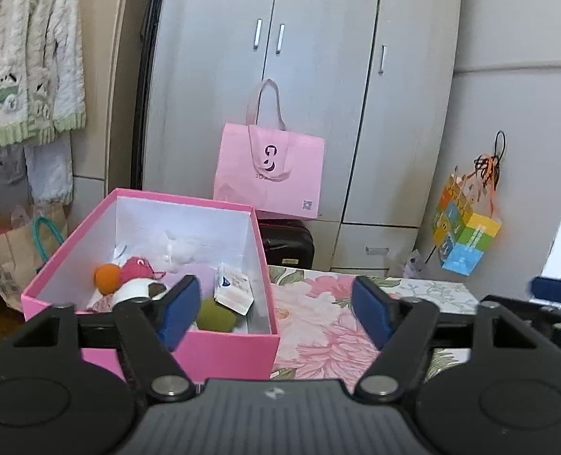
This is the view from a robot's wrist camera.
How much deeper does the floral bedspread at (316, 325) sit in the image than the pink box at (221, 353)? Answer: 20.5 centimetres.
How far is the small white packet at (233, 287) from the floral bedspread at (316, 325)? Answer: 13.2 centimetres.
please estimate depth for the point at (57, 422) Answer: 4.6 centimetres.
Seen from the camera, which is farther off, the point at (271, 199) or the small white packet at (233, 287)? Answer: The point at (271, 199).
Please determine how far apart the pink box at (221, 353) and the point at (48, 282) are. Answer: 16.4 centimetres.
Does the camera see the point at (48, 282) from a shorter distance than the point at (319, 156)? Answer: Yep.
Say how much deeper the point at (390, 58) sits than the point at (500, 151). Answer: 16.9 centimetres.
what depth is the point at (487, 93) at Answer: 96.8 centimetres.
